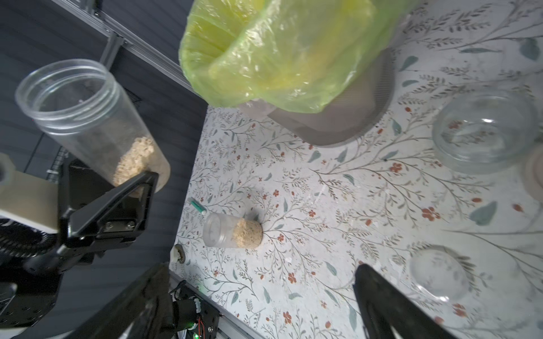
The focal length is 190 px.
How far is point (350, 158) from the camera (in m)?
0.362
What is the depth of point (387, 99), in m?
0.321
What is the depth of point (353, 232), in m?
0.322
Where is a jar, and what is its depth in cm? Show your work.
Position in the image: (70, 95)
Edges: (72, 153), (128, 97)
Apparent size = √((128 - 72)² + (153 - 97)²) = 79 px
Actual size ≈ 5.6 cm
Depth = focal length × actual size / apparent size = 190 × 5.6 / 79 = 13.5 cm
